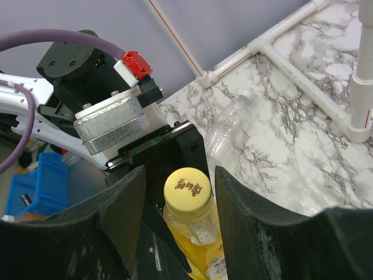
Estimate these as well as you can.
1. Relative to the gripper, how far over to the left or right is the yellow cap seen at (187,188) in meters?
right 0.006 m
